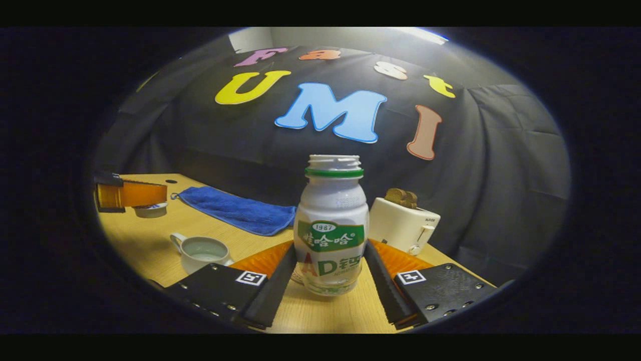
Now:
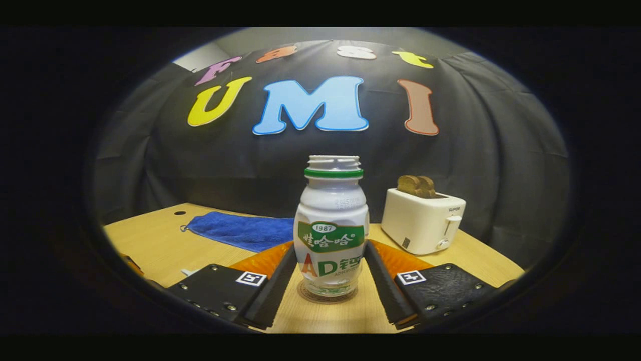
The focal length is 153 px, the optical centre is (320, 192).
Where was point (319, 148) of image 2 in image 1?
[328, 150]
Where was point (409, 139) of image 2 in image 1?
[407, 159]
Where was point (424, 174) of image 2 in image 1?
[410, 190]
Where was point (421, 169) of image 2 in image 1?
[408, 187]
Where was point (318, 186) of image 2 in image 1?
moved
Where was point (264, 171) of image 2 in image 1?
[273, 159]
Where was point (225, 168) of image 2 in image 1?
[236, 147]
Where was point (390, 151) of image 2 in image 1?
[388, 166]
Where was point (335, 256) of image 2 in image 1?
moved
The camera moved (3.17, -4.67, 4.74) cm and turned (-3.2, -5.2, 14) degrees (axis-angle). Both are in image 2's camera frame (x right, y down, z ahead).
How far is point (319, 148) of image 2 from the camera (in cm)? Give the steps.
In image 1: (328, 150)
Lens distortion: too large to triangulate
Estimated depth ≈ 45.3 cm
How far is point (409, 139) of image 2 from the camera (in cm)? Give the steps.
In image 1: (407, 159)
Lens distortion: too large to triangulate
Estimated depth ≈ 40.8 cm
